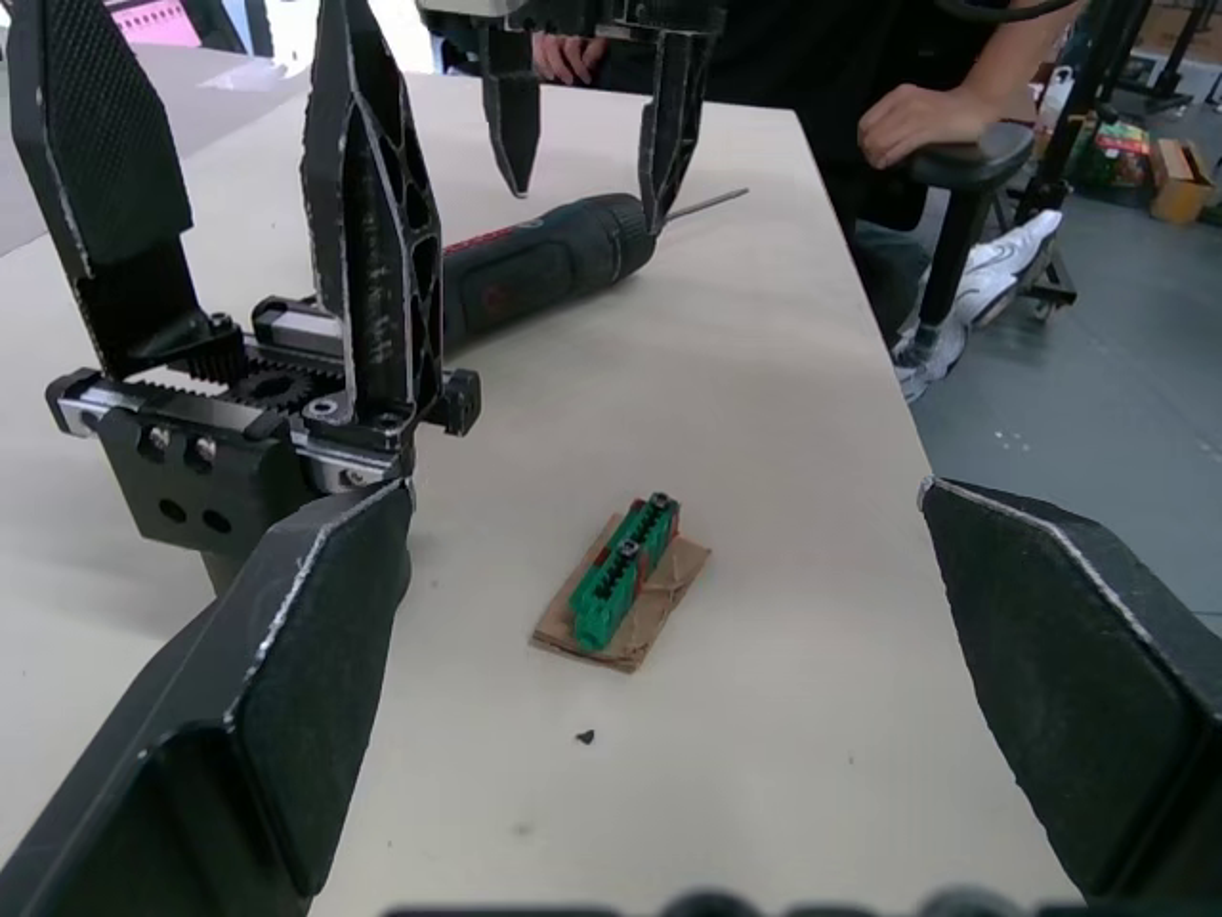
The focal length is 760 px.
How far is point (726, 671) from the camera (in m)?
0.183
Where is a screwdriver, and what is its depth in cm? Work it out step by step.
Pixel: (516, 272)
Opposite edges: (525, 223), (556, 305)
Apparent size = √((556 - 525)² + (305 - 223)²) = 88 px
Physical size ≈ 3.5 cm
Distance from the camera = focal length · physical size / apparent size = 760 · 3.5 / 88 = 30.2 cm
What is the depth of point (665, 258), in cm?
38.4
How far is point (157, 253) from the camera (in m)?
0.154
